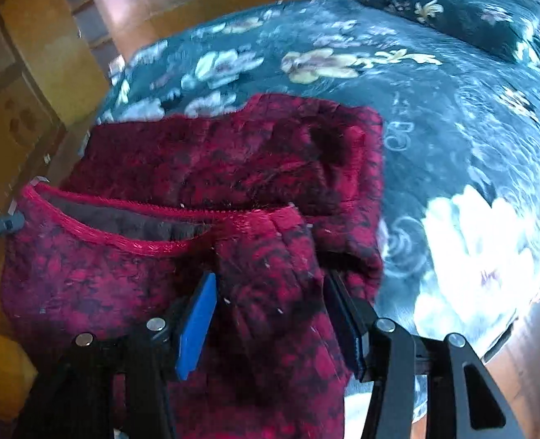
Q1. I'd like the distance from the camera to point [472, 322].
Options: 143.5 centimeters | 16.1 centimeters | 69.2 centimeters | 33.4 centimeters
A1. 16.1 centimeters

Q2. checking depth order, point [235, 242] or point [97, 356] nearer the camera?
Options: point [97, 356] | point [235, 242]
A2. point [97, 356]

Q3. From this vantage point, how far off is point [233, 194]?
Options: 19.5 centimeters | 32.4 centimeters
A3. 19.5 centimeters

Q4. Can you estimate how far point [412, 341] is from point [235, 242]?
Options: 4.2 centimeters | 9.2 centimeters
A4. 9.2 centimeters

Q5. Determine the additional camera distance of point [267, 123] over point [412, 341].
Options: 17.7 centimeters | 32.1 centimeters | 58.2 centimeters | 9.8 centimeters
A5. 17.7 centimeters

Q6. How long would a straight line from point [97, 356] to point [472, 322] be?
Options: 3.1 centimeters | 26.5 centimeters | 6.3 centimeters | 12.9 centimeters
A6. 26.5 centimeters

Q7. I want to know how far point [349, 268] is from the camera.
Options: 16.6 centimeters | 7.7 centimeters
A7. 16.6 centimeters

